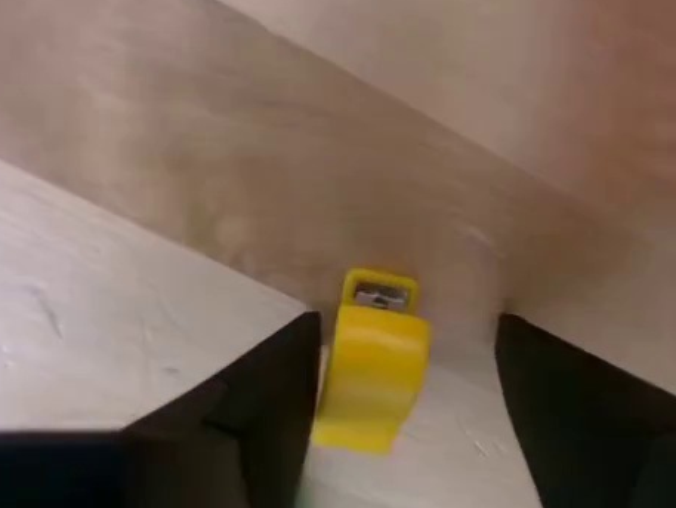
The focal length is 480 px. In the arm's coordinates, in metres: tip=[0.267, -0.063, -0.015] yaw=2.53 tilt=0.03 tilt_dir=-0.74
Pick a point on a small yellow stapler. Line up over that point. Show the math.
Small yellow stapler: pixel (372, 357)
Spot straight below the gripper: (415, 337)
Gap right in the image ≈ -0.009 m
Gap up in the image ≈ 0.007 m, after correcting for the viewing angle (in raw pixels, the point is below the landing spot)
Image right, in the arm's axes = (cos(yaw), sin(yaw)) = (cos(2.53), sin(2.53)) = (-0.819, 0.574)
Image up, in the arm's axes = (-sin(yaw), cos(yaw)) = (-0.574, -0.819)
Move = gap right * image right + gap up * image up = -0.009 * (-0.819, 0.574) + 0.007 * (-0.574, -0.819) = (0.003, -0.011) m
Target = tip + move = (0.267, -0.063) + (0.003, -0.011) = (0.270, -0.074) m
Length of the move = sqrt(0.003^2 + (-0.011)^2) = 0.011 m
Lined up before moving (within 0.02 m)? 0.011 < 0.02, so yes
